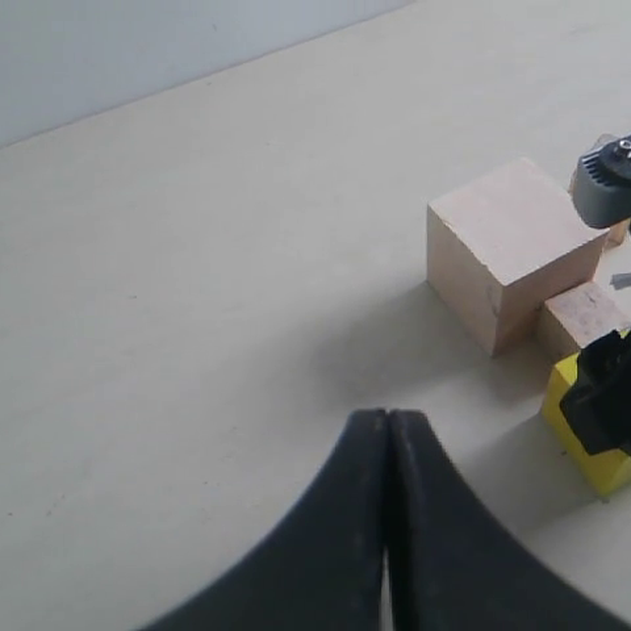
The breadth of the large pale wood cube located at 510,243 is about 0.107m.
The range from the camera to the large pale wood cube located at 510,243 is 0.380m.
